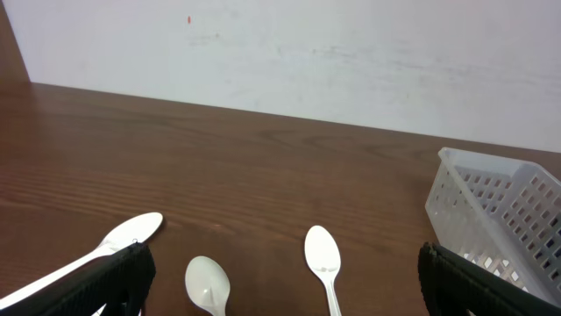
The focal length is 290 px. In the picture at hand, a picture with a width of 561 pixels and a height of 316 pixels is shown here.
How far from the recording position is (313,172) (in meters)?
0.44

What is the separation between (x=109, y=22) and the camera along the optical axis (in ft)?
1.75

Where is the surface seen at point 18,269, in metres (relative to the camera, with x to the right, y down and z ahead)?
(-0.237, 0.099, 0.253)

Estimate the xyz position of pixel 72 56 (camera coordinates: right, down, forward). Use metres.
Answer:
(-0.426, -0.206, 0.569)

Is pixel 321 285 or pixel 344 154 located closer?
pixel 321 285

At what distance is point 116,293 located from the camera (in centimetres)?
7.7

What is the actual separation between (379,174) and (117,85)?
1.822ft

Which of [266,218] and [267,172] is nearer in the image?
[266,218]

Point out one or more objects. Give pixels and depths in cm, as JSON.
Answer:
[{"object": "white wall", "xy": [307, 53], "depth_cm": 54.0}]

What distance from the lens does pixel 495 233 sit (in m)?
0.25

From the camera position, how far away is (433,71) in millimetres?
547

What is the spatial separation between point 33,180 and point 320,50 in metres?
0.48

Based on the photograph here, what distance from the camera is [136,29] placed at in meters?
0.54

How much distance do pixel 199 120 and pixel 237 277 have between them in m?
0.35

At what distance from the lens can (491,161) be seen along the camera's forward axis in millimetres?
358

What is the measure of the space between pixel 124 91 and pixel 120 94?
0.035 feet

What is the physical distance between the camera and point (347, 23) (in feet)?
1.67

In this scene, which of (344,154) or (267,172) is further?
(344,154)
